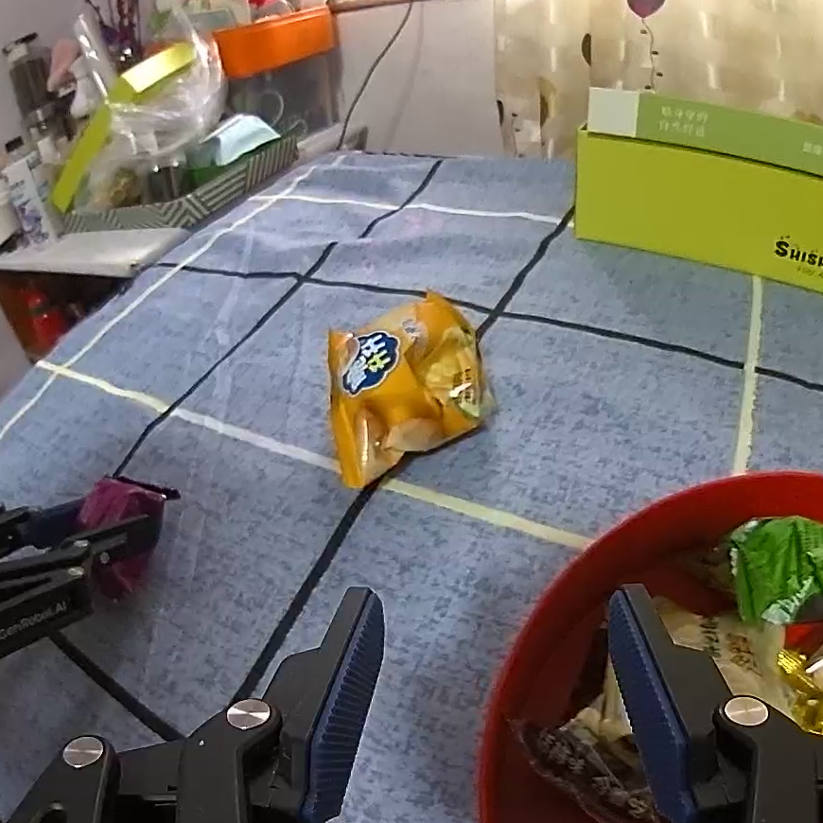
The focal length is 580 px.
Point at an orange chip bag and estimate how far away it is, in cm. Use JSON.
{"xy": [408, 375], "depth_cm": 27.1}
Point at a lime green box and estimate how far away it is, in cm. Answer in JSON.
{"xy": [696, 204], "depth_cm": 39.3}
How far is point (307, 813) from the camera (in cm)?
6.4
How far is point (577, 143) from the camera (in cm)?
40.0
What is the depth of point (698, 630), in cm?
18.7
